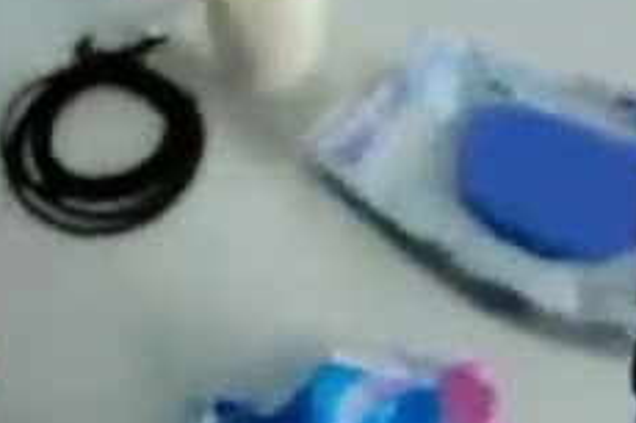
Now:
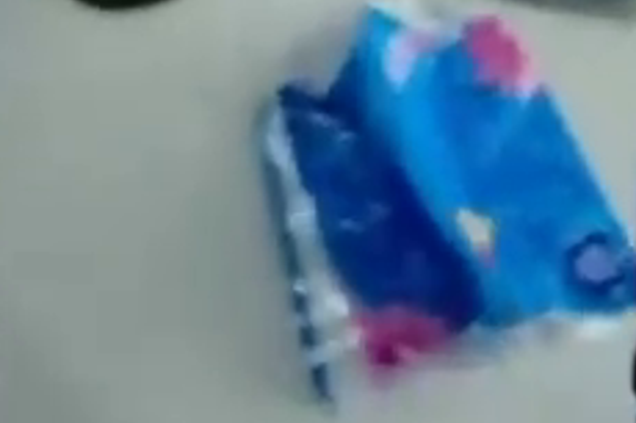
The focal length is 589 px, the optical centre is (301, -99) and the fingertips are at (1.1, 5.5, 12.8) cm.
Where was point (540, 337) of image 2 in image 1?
out of view
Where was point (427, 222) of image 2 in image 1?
out of view
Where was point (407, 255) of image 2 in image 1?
out of view
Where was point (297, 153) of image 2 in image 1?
out of view
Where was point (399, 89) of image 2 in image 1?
out of view
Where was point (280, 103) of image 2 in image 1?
[218, 420]
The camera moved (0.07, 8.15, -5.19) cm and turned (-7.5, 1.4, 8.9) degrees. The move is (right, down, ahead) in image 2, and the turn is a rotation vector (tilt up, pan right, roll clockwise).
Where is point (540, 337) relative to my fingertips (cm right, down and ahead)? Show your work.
Same point in image 1: out of view, so can't triangulate
Estimated depth ≈ 13.3 cm
Right of the camera ≈ 7.4 cm
Down from the camera ≈ 13.4 cm
Offset = (right, down, depth) − fingertips = (7.4, 13.4, 13.3) − (1.1, 5.5, 12.8) = (6.3, 7.9, 0.5) cm
If I closed now, would that point be between the fingertips? no
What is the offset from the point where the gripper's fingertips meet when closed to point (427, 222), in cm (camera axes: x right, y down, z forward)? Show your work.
Same point in image 1: out of view, so can't triangulate
Estimated depth ≈ 14.9 cm
Right of the camera ≈ 3.6 cm
Down from the camera ≈ 9.3 cm
Offset = (right, down, depth) − fingertips = (3.6, 9.3, 14.9) − (1.1, 5.5, 12.8) = (2.5, 3.8, 2.1) cm
If I closed now, would that point be between the fingertips? no
